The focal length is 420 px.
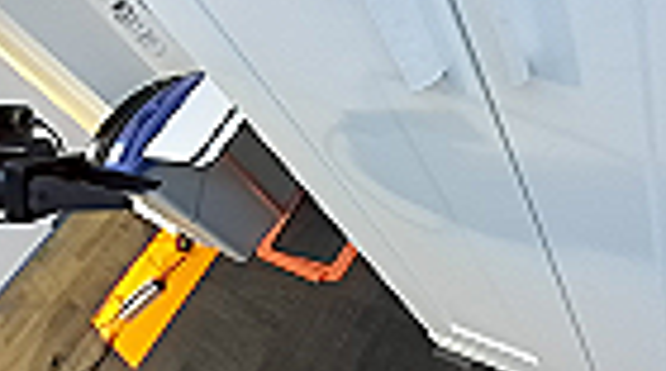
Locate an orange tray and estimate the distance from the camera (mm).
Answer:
(306, 244), 1553 mm

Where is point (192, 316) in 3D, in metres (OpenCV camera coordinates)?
(-0.565, 0.528, 1.640)

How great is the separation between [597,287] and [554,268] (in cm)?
4.9

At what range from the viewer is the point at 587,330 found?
589mm

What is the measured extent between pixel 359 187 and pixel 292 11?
11.11 inches

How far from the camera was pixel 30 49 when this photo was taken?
60.28 inches

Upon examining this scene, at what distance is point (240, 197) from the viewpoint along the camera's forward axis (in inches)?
62.76

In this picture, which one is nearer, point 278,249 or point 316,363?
point 316,363

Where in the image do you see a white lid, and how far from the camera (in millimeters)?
[197, 126], 1255 millimeters

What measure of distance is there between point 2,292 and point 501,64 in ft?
10.844

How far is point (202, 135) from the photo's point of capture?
3.917 feet

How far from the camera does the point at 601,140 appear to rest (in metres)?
0.315

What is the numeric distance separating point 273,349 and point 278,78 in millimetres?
1084

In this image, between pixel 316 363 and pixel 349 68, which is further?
pixel 316 363

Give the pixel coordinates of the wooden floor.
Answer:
(297, 359)

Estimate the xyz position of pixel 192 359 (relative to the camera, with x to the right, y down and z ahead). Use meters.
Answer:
(-0.516, 0.639, 1.489)

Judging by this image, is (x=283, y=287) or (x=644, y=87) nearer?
(x=644, y=87)

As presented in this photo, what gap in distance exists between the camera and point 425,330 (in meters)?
1.124

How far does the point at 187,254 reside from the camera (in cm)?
192.5

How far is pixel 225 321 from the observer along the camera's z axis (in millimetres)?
1529
